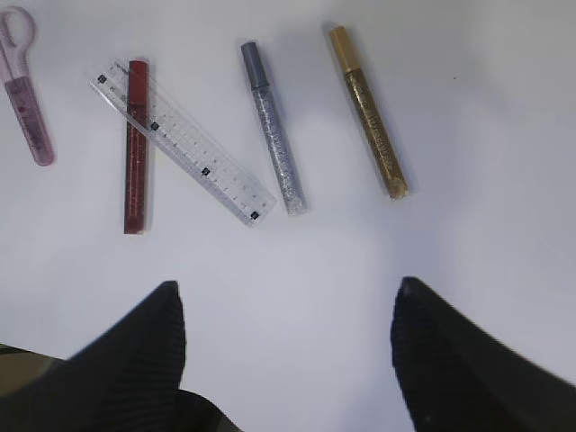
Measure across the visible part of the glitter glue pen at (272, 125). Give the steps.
Actual size ≈ 13.0 cm
Edge pixels: (247, 42), (299, 214)
Apparent size = √((299 - 247)² + (214 - 42)²) = 180 px
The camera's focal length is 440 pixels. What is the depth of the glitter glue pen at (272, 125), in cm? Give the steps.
Distance = focal length × actual size / apparent size = 440 × 13.0 / 180 = 31.8 cm
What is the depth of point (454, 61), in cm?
31.7
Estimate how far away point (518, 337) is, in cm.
33.2
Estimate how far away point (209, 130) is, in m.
0.337
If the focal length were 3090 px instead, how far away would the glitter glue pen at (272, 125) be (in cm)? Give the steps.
Distance = focal length × actual size / apparent size = 3090 × 13.0 / 180 = 223.2 cm
